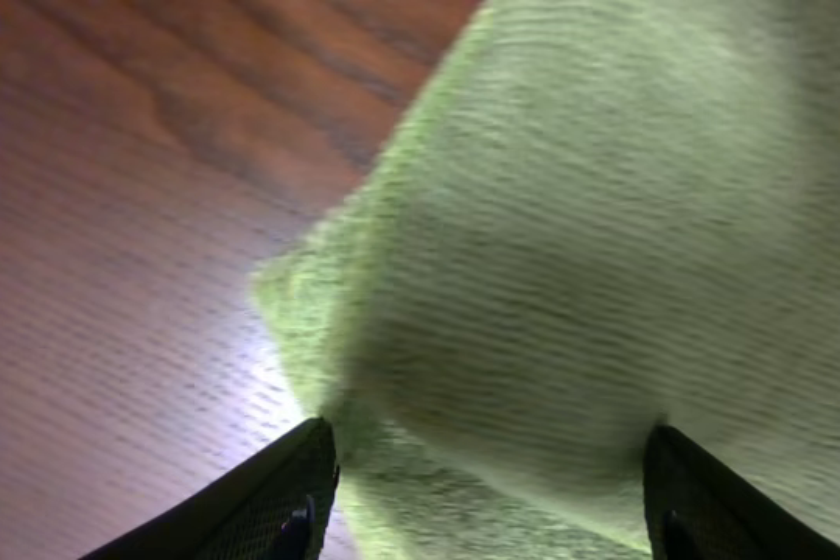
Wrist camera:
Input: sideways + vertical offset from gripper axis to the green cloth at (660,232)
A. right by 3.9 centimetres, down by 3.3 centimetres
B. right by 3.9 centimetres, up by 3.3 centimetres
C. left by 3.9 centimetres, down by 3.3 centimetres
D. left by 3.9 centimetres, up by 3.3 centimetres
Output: B
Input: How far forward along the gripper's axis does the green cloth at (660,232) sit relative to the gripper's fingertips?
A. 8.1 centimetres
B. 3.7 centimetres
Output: B
